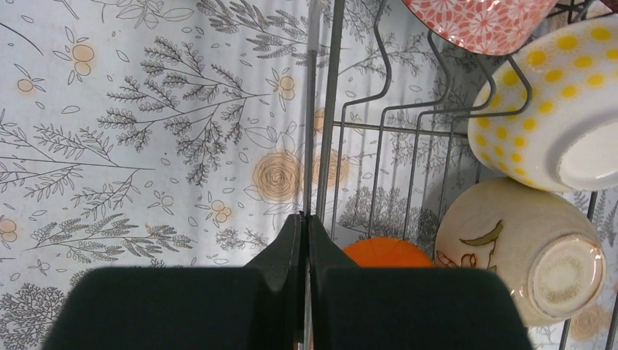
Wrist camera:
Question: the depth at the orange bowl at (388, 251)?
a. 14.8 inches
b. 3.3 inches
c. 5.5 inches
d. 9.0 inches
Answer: d.

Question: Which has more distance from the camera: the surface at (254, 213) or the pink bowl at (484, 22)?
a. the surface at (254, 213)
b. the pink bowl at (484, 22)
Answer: a.

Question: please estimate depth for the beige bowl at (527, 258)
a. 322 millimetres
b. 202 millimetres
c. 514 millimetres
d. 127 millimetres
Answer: b.

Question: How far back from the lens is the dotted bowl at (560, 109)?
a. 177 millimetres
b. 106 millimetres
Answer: a.

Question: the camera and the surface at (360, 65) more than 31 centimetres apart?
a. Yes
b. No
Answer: b.

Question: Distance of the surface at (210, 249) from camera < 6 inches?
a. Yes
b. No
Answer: b.

